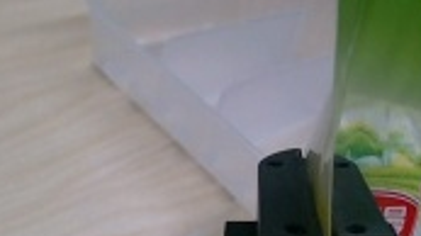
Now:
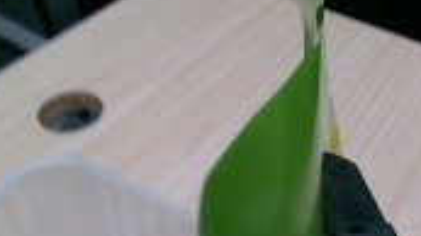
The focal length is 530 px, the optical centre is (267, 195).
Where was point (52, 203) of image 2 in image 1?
out of view
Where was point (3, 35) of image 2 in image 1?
out of view
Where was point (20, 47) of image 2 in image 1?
out of view
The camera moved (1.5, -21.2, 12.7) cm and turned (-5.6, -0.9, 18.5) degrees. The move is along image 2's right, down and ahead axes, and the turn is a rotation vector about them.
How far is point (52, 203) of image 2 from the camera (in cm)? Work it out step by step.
Same point in image 1: out of view, so can't triangulate
Depth ≈ 26.0 cm
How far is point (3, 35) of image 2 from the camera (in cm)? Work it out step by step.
Same point in image 1: out of view, so can't triangulate
Depth ≈ 155.6 cm
